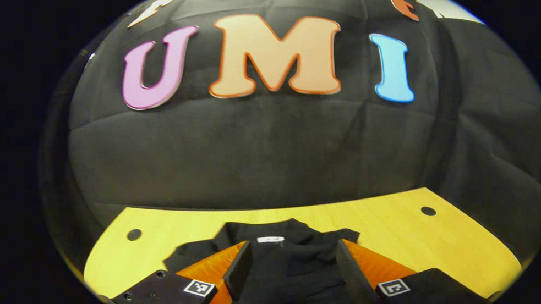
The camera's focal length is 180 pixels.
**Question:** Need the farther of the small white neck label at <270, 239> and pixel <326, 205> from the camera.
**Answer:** My answer is pixel <326, 205>.

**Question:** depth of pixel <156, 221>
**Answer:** The depth is 36.7 centimetres.

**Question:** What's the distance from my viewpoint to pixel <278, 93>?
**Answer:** I'd say 42.2 centimetres.

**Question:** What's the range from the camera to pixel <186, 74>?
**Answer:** The camera is 39.3 centimetres from pixel <186, 74>.

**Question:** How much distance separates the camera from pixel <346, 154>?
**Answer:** Around 45.2 centimetres.

